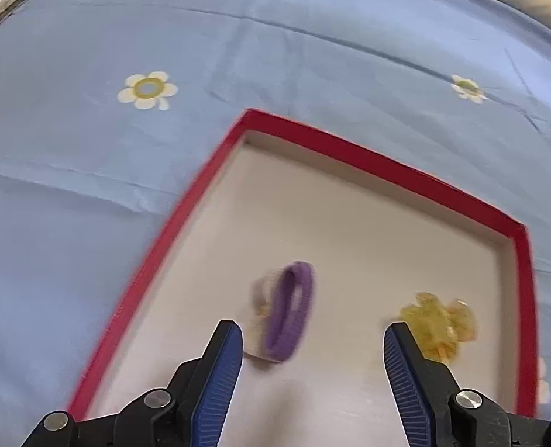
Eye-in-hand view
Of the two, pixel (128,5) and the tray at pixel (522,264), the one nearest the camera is the tray at pixel (522,264).
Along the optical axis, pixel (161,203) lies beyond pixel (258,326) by 2.8cm.
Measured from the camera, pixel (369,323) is 18.4cm away.
